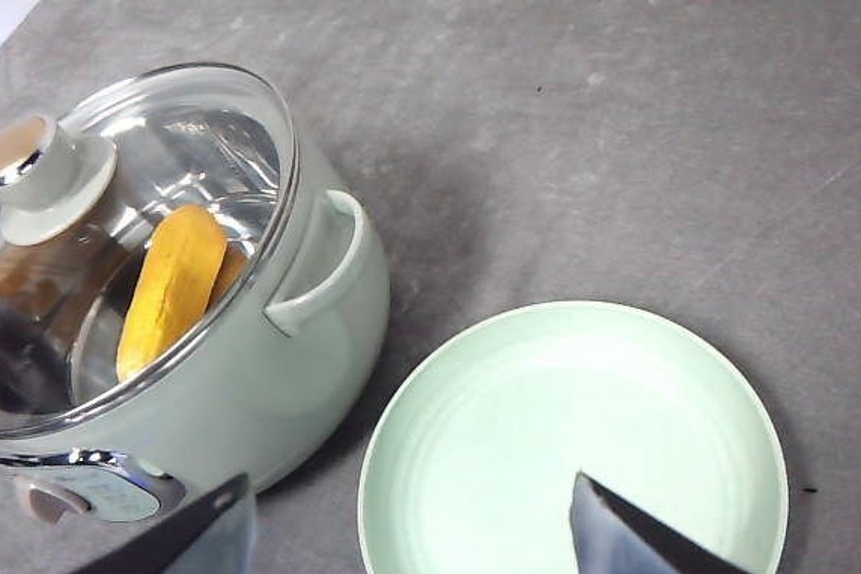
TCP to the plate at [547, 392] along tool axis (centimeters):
22
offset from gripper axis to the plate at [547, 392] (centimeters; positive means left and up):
(-7, -8)
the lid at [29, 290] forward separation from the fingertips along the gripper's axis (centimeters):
31
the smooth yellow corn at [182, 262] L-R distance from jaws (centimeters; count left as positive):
14
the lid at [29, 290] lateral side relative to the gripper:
left
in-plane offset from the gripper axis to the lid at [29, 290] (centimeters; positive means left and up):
(25, -4)
